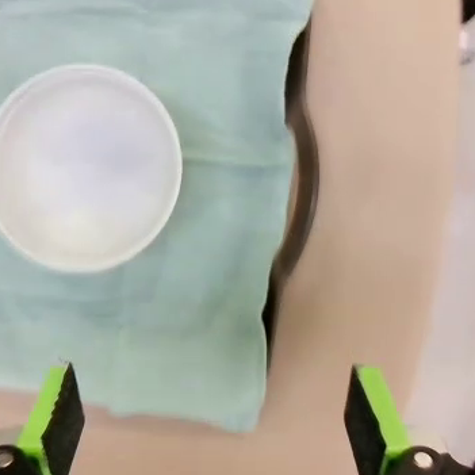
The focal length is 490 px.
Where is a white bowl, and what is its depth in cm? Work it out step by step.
Pixel: (80, 160)
Edge pixels: (81, 65), (81, 271)
Span in pixels = 271 − 65 = 206 px
Actual span ≈ 11.5 cm
Depth = focal length × actual span / span in pixels = 490 × 11.5 / 206 = 27.4 cm
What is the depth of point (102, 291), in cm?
31.5
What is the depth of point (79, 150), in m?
0.300
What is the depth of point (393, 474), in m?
0.091
